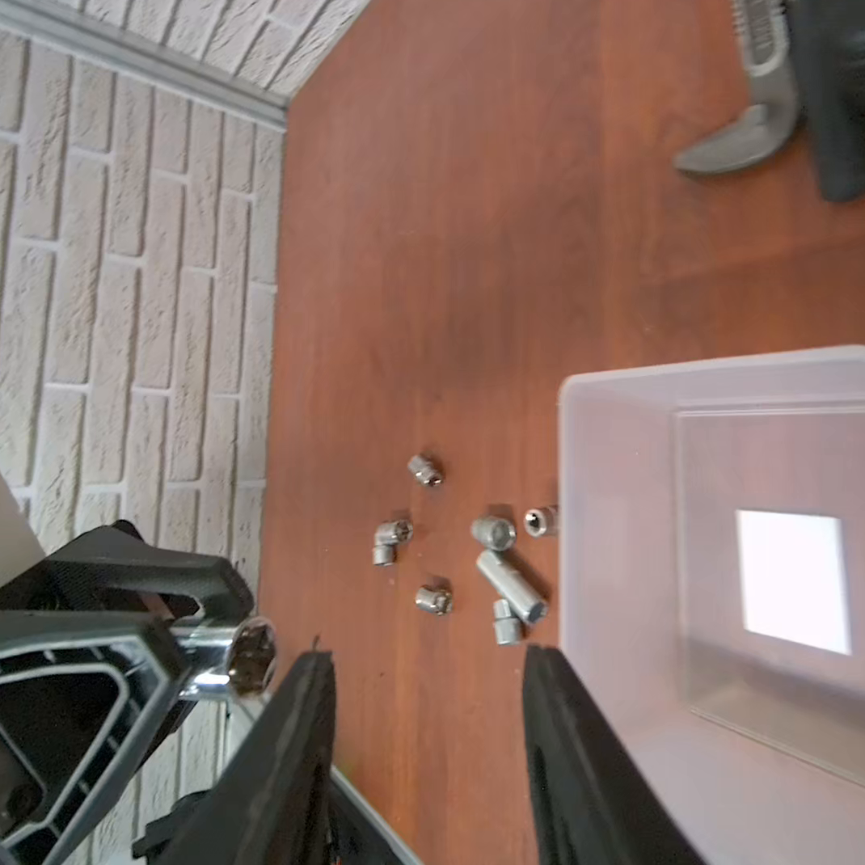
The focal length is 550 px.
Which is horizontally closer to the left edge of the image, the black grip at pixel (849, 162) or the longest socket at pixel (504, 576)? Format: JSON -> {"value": "the longest socket"}
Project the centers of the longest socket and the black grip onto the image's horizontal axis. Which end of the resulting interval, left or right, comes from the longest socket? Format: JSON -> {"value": "left"}
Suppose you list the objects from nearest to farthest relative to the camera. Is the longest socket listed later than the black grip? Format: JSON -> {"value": "yes"}
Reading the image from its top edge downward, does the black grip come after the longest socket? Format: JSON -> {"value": "no"}
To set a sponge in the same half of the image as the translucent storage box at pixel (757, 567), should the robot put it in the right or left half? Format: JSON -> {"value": "right"}
